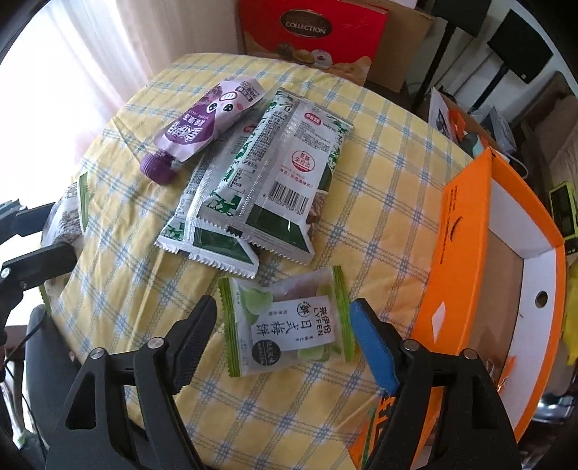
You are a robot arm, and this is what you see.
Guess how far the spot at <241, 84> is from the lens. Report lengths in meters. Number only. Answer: 0.152
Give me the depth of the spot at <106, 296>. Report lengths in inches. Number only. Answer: 5.4
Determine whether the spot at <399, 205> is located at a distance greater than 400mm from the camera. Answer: No
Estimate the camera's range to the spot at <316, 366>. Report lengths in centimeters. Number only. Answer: 13.1
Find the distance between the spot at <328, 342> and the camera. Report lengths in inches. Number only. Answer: 5.0
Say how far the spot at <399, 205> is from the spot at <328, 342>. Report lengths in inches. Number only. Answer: 4.8
